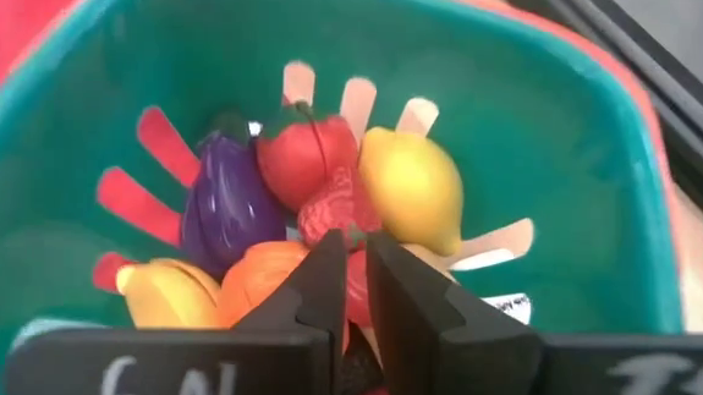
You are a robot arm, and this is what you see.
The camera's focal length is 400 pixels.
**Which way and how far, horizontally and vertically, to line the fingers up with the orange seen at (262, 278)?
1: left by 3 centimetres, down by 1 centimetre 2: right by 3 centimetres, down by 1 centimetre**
1

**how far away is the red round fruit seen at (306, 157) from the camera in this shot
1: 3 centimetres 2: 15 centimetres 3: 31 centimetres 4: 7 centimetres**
2

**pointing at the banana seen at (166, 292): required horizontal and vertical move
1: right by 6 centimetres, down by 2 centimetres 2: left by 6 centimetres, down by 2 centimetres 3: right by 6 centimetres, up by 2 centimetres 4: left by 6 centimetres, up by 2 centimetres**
2

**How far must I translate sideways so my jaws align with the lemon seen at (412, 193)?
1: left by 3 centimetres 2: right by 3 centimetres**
2

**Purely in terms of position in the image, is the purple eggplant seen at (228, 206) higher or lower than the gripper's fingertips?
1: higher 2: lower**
1

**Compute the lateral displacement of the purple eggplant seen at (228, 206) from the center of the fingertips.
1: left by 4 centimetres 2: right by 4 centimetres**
1

